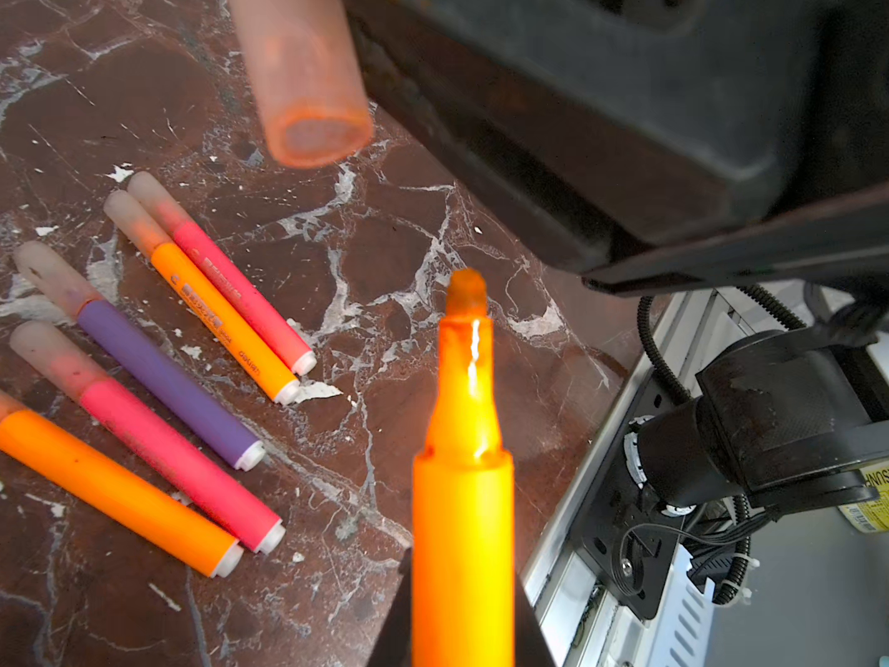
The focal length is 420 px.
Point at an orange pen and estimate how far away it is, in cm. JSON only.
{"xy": [463, 482], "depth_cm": 5.7}
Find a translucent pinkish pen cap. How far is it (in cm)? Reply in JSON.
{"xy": [288, 14], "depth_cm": 5.5}
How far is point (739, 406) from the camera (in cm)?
23.0
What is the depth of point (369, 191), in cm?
32.4
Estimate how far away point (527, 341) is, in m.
0.333
